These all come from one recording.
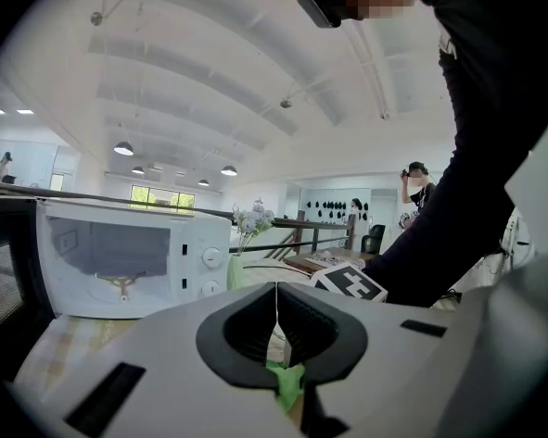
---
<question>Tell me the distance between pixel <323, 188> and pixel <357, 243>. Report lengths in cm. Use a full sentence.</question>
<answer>The vector from pixel <323, 188> to pixel <357, 243> has a length of 223 centimeters.</answer>
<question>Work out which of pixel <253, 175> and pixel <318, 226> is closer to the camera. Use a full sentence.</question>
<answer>Weighing pixel <253, 175> against pixel <318, 226> for camera distance, the nearer is pixel <318, 226>.</answer>
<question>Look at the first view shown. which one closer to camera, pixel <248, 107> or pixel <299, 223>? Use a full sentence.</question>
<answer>Between pixel <248, 107> and pixel <299, 223>, the one that comes first in depth is pixel <299, 223>.</answer>
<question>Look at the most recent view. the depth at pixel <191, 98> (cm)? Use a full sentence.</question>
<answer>Seen from the camera, pixel <191, 98> lies at a depth of 231 centimeters.</answer>
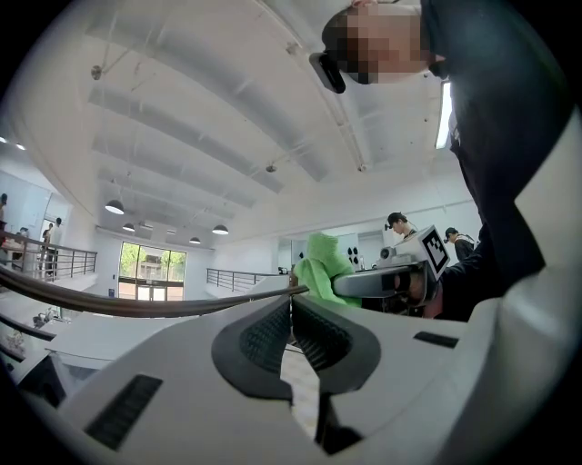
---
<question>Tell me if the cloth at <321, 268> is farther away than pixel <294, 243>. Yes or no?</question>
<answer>No</answer>
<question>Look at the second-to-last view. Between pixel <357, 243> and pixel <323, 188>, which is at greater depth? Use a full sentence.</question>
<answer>Comparing pixel <357, 243> with pixel <323, 188>, the object at greater depth is pixel <323, 188>.</answer>
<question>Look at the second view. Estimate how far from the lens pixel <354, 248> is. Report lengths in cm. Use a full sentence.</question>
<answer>The distance between the lens and pixel <354, 248> is 430 centimeters.</answer>
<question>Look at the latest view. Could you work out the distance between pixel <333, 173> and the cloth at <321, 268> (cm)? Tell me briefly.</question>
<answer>Straight-line distance, pixel <333, 173> to the cloth at <321, 268>: 365 centimeters.</answer>
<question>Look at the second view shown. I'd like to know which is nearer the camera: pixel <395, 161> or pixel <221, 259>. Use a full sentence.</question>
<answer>Checking pixel <395, 161> against pixel <221, 259>, the one with less depth is pixel <395, 161>.</answer>
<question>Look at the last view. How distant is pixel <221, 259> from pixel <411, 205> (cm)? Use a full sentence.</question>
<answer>Measured point to point, pixel <411, 205> and pixel <221, 259> are 635 centimeters apart.</answer>
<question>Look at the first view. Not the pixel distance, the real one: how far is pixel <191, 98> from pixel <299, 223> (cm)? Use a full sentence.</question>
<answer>The actual distance between pixel <191, 98> and pixel <299, 223> is close to 364 centimeters.</answer>
